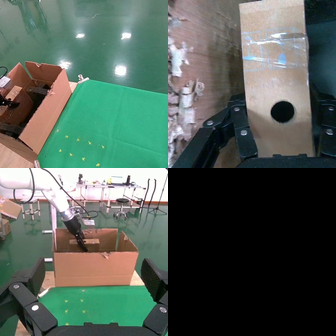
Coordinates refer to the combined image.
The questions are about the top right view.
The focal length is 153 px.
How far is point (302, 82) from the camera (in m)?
0.125
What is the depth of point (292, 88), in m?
0.126
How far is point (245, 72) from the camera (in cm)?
13.2
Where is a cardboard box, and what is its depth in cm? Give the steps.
Position in the image: (274, 70)
Opposite edges: (244, 81), (308, 77)
Size in the image = sqrt((308 - 244)^2 + (81 - 77)^2) = 64 px
Actual size ≈ 5.4 cm
Depth = focal length * actual size / size in the image = 153 * 5.4 / 64 = 12.9 cm
